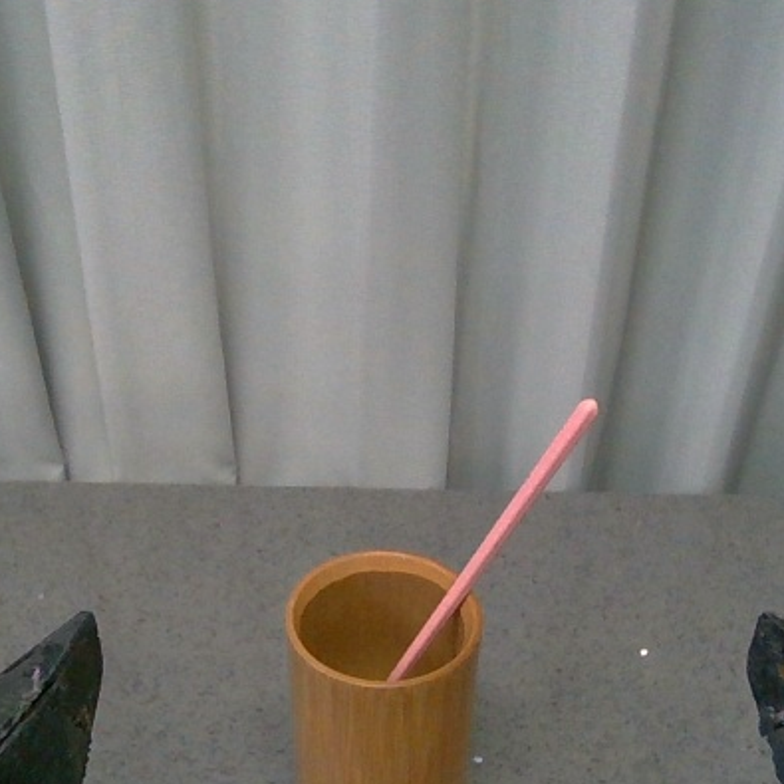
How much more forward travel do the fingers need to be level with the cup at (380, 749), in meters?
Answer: 0.136
